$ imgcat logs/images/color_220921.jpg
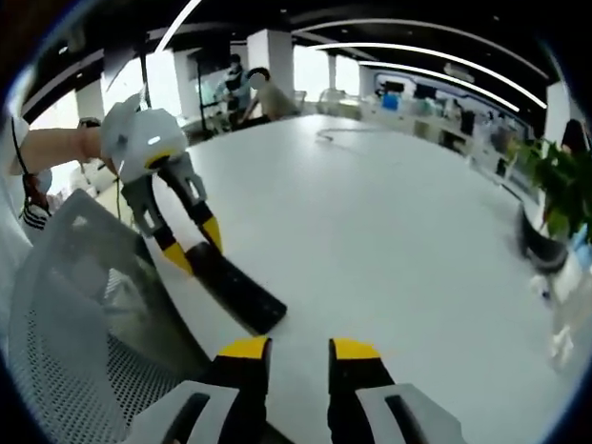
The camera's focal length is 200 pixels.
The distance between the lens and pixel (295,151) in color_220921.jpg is 56 cm.
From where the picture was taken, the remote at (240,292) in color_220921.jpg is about 19 cm away.
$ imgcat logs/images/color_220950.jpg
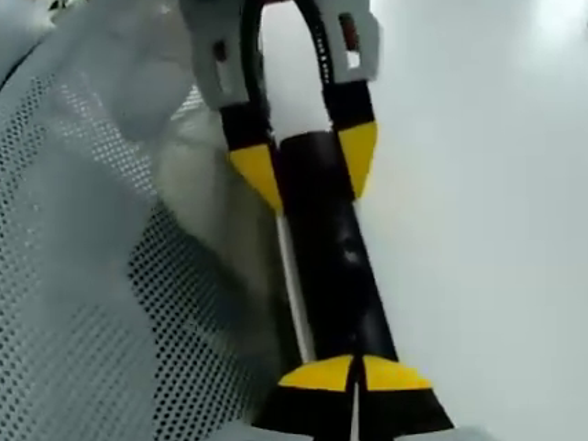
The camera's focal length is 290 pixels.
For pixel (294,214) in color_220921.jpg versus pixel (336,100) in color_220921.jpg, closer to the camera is pixel (294,214) in color_220921.jpg.
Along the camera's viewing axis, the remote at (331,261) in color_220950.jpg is 14 cm out.
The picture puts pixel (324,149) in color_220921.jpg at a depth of 57 cm.
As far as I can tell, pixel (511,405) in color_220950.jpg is 10 cm from the camera.
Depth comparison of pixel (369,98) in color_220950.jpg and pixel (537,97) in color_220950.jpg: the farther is pixel (537,97) in color_220950.jpg.
